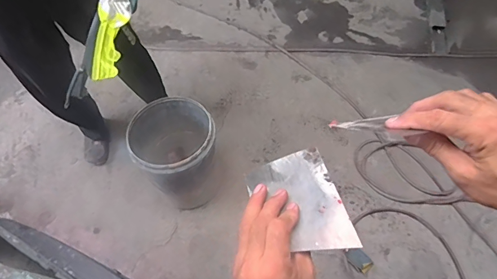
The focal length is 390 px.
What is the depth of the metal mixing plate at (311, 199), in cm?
43.8
